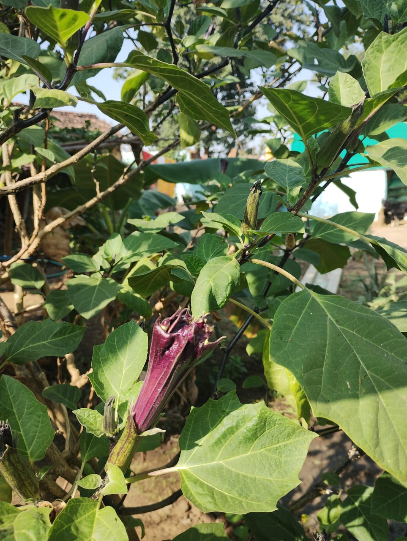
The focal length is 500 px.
(1) How wide is the broad green leaf seen at (x=239, y=456) where the fingers would close on it? Roughly is fine.
Solution: 10 centimetres
(2) How far off is the unopened bud seen at (x=252, y=208) from whoever took this picture? Roughly is fine.
Solution: 45 centimetres
(3) Longest visible extent of the unopened bud seen at (x=252, y=208)? Roughly is fine.
Solution: 5 centimetres
